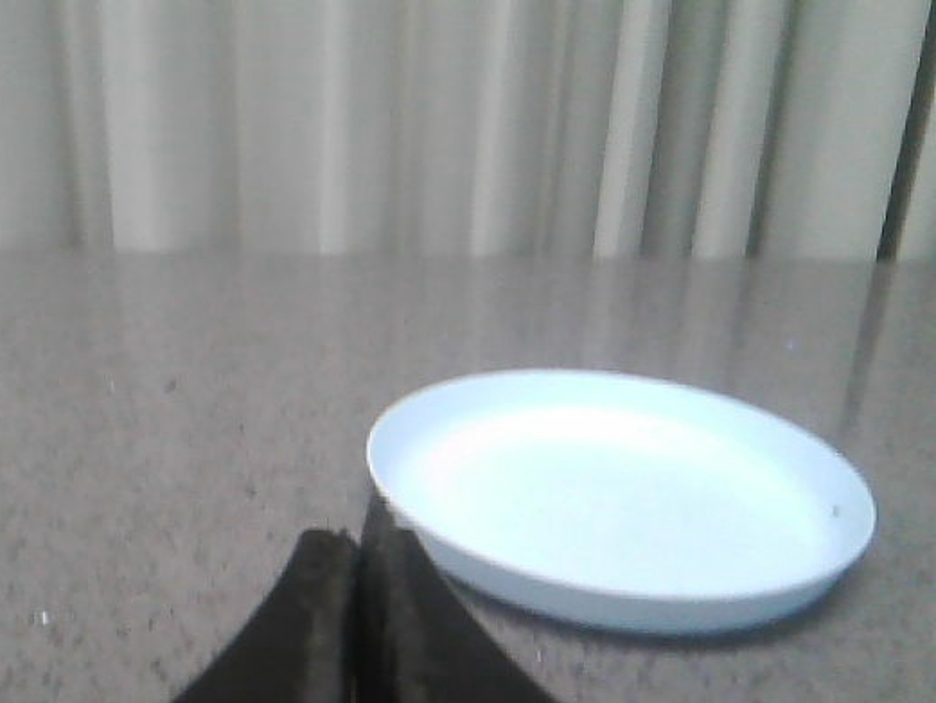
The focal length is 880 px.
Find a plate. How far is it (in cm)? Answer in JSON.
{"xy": [595, 498], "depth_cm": 35.4}
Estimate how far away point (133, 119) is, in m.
0.710
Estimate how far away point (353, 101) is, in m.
0.713
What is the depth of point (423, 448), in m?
0.381
